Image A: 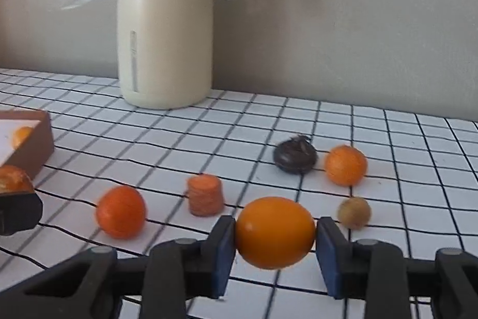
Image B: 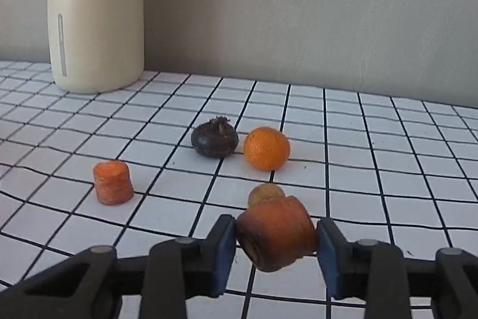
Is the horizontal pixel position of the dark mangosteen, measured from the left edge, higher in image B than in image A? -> no
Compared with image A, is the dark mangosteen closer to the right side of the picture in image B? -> no
